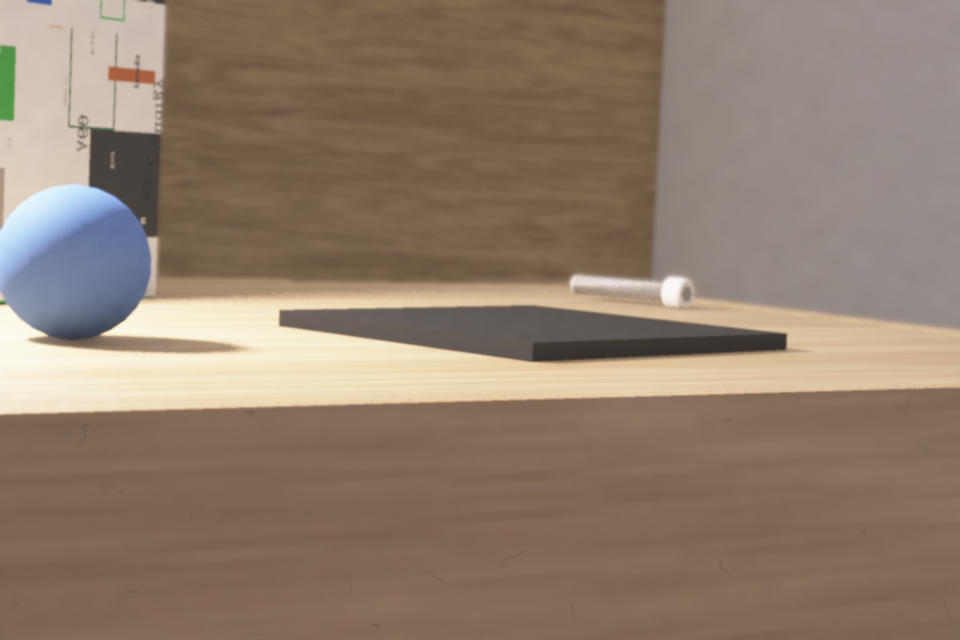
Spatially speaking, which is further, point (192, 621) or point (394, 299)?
point (394, 299)

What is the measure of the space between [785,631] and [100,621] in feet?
0.447

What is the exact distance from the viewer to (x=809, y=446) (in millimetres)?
365

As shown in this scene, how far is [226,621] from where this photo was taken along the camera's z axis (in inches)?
11.94

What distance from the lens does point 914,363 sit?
17.10 inches

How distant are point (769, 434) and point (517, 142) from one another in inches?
156.61

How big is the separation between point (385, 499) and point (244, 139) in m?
3.653

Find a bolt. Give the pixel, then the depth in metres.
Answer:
(666,292), 0.584 metres

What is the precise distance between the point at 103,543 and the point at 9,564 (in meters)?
0.015

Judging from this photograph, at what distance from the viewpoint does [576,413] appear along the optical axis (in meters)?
0.336

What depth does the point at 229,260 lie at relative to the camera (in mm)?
3923

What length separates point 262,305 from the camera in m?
0.523

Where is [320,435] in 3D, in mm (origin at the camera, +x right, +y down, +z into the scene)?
(-25, 18, 309)

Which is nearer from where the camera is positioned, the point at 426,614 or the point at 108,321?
the point at 426,614

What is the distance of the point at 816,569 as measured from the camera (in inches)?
14.51

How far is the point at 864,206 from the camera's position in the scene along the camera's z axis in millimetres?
4030

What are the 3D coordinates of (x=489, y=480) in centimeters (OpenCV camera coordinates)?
(0.2, 2.7, 32.7)

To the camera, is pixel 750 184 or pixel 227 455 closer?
pixel 227 455
